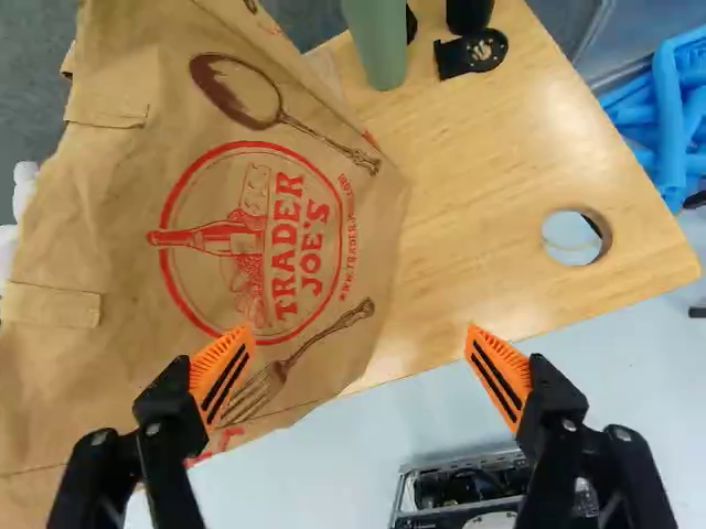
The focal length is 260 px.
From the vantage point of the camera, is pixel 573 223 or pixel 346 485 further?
pixel 346 485

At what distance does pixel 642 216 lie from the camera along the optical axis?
32.4 centimetres

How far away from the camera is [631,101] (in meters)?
0.88

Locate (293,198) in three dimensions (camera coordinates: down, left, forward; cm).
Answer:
(-7.4, 6.7, 25.7)

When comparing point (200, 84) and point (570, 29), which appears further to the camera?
point (570, 29)

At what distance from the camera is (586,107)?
0.36 meters

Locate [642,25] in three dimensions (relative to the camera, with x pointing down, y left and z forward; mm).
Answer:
(-797, -892, 782)

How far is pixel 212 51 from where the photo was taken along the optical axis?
17.7 centimetres

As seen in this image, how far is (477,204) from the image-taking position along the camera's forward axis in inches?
14.81

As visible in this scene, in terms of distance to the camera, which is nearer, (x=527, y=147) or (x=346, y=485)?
(x=527, y=147)

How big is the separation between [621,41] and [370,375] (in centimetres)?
131.6

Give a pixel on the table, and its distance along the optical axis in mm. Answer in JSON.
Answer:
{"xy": [473, 209], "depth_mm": 376}

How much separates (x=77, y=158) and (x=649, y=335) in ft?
4.45

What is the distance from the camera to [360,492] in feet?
3.29

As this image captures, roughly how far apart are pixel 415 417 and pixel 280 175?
1.02m

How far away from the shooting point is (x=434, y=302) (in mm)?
370

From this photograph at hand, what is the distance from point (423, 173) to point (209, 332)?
35.3cm

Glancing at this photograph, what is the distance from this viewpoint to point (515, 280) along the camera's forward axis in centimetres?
34.8
